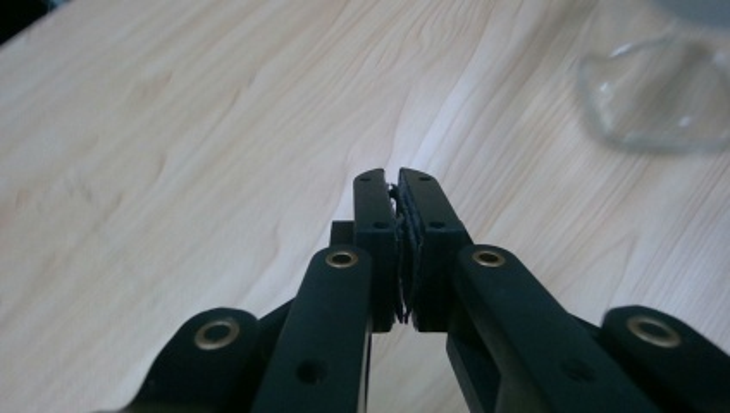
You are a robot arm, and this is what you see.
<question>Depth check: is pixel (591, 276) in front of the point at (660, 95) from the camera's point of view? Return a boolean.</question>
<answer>true</answer>
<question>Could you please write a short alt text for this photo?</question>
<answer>A black robotic gripper points out over a pale wood-grain surface, with a clear object at the upper right.</answer>
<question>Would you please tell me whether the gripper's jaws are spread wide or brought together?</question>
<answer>The gripper's jaws are brought together, nearly touching.</answer>
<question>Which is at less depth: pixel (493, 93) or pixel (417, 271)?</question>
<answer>pixel (417, 271)</answer>
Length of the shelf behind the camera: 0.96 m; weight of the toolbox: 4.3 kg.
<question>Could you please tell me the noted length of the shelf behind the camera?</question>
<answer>0.96 m</answer>
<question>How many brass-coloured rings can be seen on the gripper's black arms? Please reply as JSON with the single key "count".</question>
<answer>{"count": 4}</answer>
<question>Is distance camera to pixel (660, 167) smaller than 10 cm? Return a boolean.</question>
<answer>false</answer>
